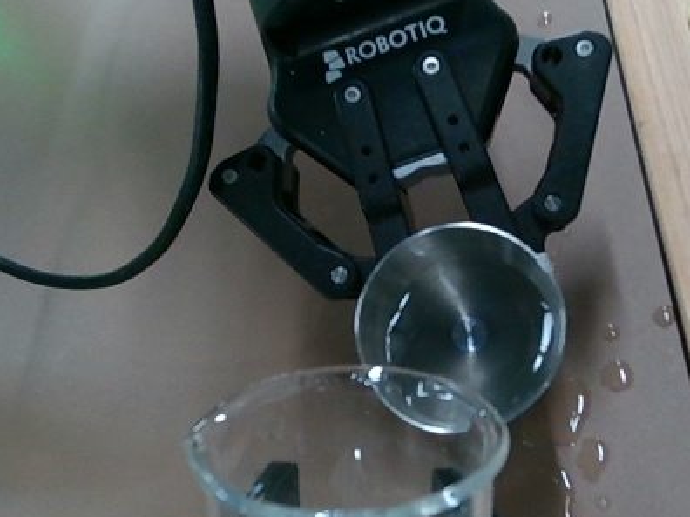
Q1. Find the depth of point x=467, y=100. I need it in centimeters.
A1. around 19.9 cm

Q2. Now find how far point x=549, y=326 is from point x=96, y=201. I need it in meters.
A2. around 0.356 m

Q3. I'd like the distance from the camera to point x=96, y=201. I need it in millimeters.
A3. around 445 mm

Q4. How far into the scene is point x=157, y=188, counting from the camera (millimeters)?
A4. around 422 mm

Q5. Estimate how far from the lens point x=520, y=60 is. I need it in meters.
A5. around 0.204 m

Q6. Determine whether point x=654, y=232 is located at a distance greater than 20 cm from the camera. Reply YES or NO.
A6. YES

